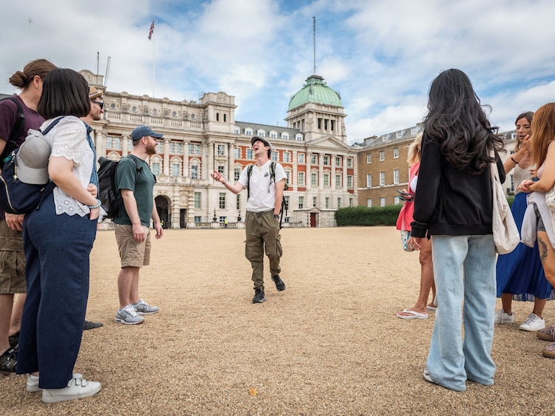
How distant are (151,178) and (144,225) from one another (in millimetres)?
592

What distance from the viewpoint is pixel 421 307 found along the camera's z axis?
4.68 m

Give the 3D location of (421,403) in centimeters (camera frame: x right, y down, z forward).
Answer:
(90, 123, 251)

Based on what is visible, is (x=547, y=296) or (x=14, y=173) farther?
(x=547, y=296)

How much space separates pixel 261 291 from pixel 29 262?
3.31 m

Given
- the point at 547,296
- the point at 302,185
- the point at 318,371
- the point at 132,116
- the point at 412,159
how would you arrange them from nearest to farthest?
1. the point at 318,371
2. the point at 547,296
3. the point at 412,159
4. the point at 132,116
5. the point at 302,185

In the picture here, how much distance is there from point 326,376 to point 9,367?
2407mm

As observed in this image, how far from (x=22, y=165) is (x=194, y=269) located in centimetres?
706

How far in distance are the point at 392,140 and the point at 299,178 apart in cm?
1319

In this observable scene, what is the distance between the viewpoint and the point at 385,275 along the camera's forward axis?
8.09 metres

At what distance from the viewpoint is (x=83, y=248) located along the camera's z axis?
262 cm

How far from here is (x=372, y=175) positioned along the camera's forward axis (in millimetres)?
56719

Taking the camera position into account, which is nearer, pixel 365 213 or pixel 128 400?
pixel 128 400

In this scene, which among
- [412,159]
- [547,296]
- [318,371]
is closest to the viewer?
[318,371]

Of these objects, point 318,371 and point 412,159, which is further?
point 412,159

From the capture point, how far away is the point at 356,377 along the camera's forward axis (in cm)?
292

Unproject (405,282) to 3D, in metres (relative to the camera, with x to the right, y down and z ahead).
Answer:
(2.29, 1.33, 7.15)

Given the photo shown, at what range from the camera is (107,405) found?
2.53 metres

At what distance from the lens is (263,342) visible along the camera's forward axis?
3771mm

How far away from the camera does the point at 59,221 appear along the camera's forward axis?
8.30 feet

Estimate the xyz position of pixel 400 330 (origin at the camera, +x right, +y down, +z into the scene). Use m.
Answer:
(1.27, 1.27, 4.12)

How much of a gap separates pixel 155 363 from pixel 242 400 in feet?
3.34

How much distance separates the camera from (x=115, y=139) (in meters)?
44.2
